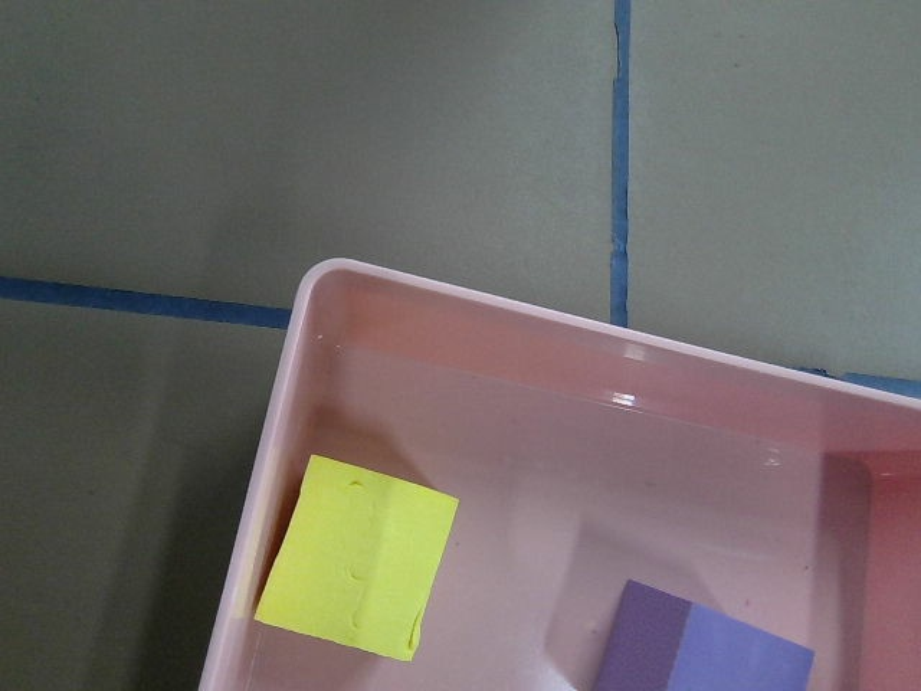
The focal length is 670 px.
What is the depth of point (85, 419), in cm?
30.2
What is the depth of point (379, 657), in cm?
30.5
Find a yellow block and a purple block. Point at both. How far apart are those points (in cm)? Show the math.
Yellow block: pixel (363, 547), depth ≈ 25.3 cm
Purple block: pixel (669, 644), depth ≈ 27.7 cm
Offset across the image ≈ 13.2 cm
Depth offset = 27.7 - 25.3 = 2.4 cm
Distance = √(offset across the image² + depth offset²) = √(13.2² + 2.4²) = 13.4 cm
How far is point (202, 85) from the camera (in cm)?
34.0
